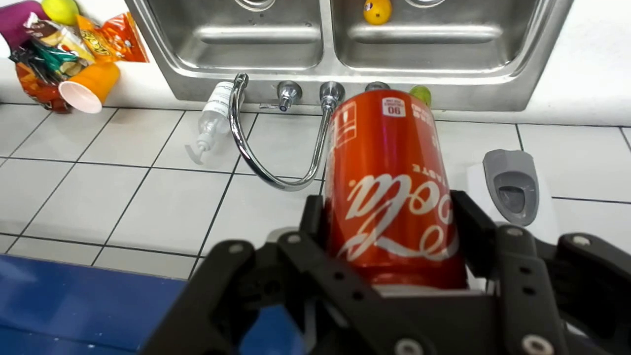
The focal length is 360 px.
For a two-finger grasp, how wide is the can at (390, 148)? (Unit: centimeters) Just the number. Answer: 5.1
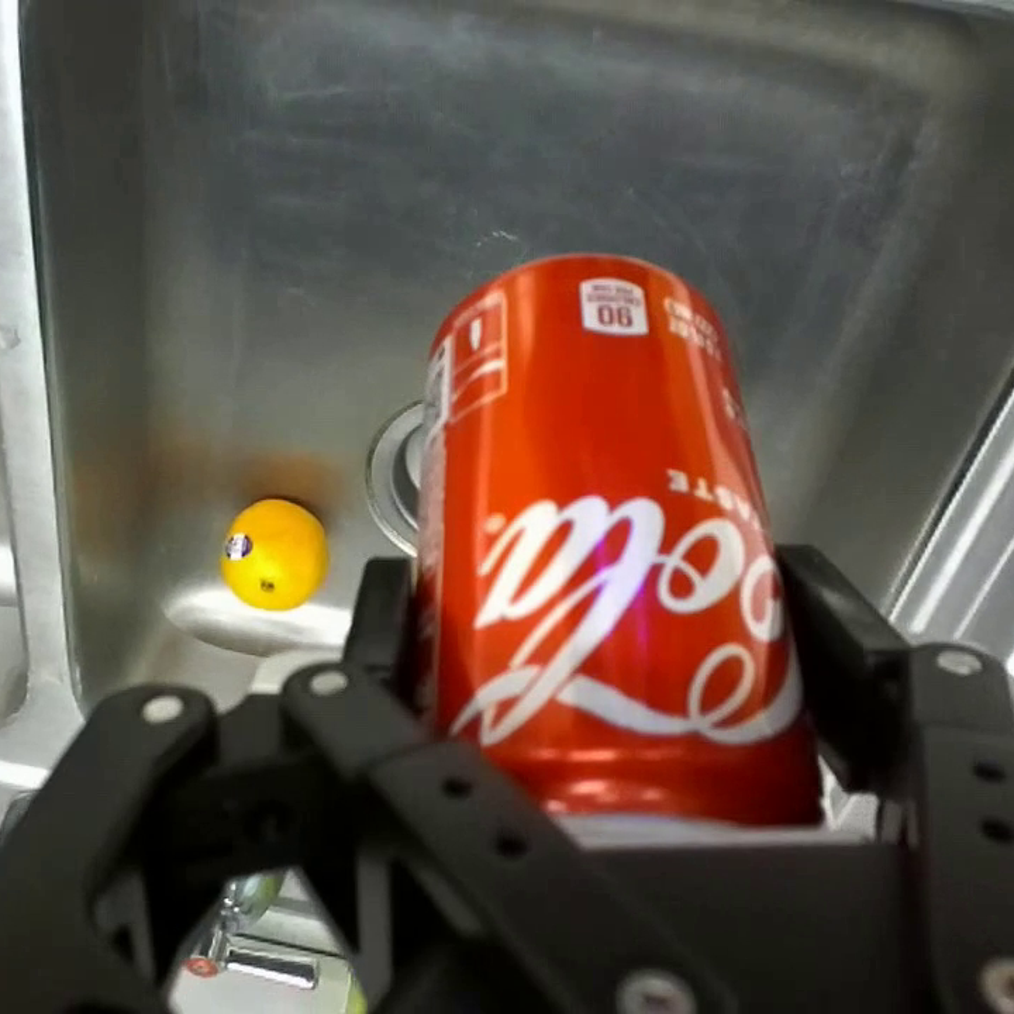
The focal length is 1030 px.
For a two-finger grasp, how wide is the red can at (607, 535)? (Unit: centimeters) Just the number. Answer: 5.1
